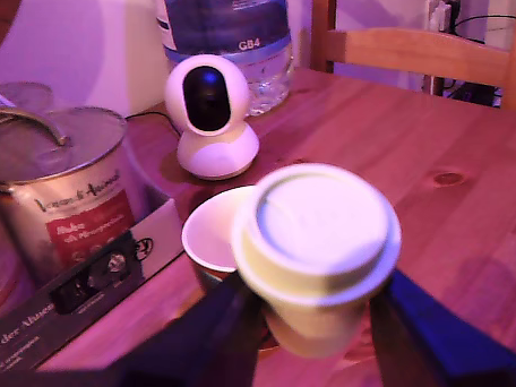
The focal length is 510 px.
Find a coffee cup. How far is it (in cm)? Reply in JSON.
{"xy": [315, 232], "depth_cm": 10.6}
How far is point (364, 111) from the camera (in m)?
0.60
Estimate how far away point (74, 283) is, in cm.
34.4
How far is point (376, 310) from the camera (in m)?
0.11
